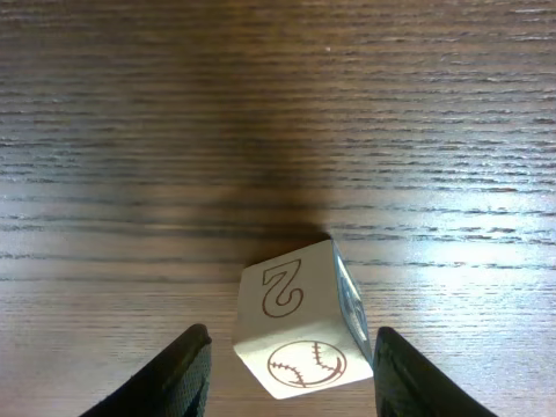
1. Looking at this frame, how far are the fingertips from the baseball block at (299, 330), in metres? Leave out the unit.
0.007
